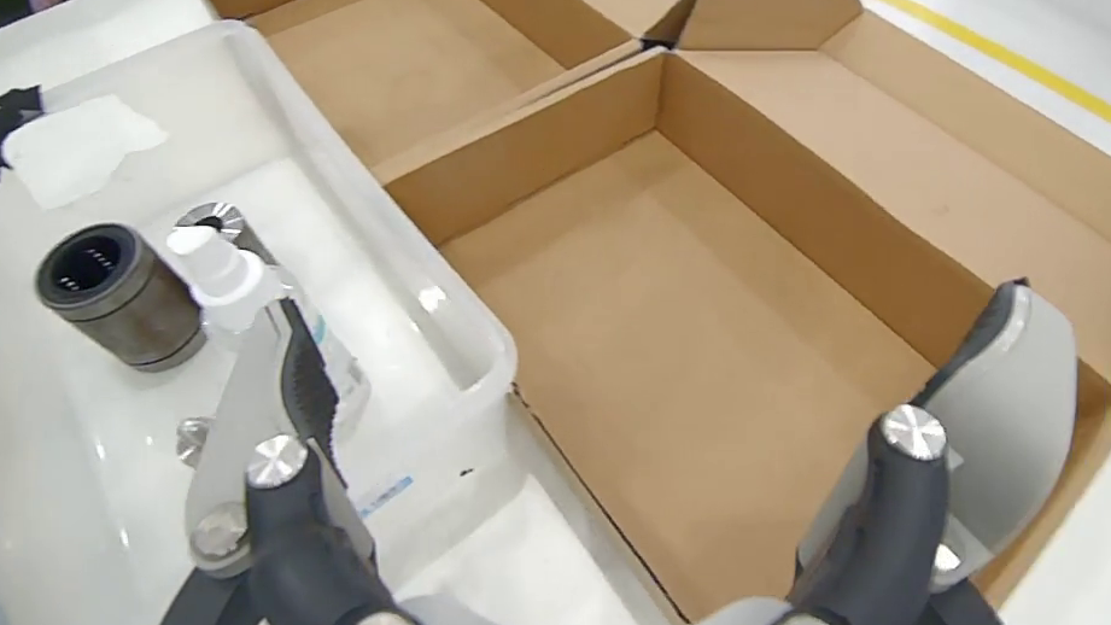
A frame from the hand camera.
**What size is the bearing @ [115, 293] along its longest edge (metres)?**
0.083 m.

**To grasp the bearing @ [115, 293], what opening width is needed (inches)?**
2.0 in.

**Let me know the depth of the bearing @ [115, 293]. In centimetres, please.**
26.6 cm.

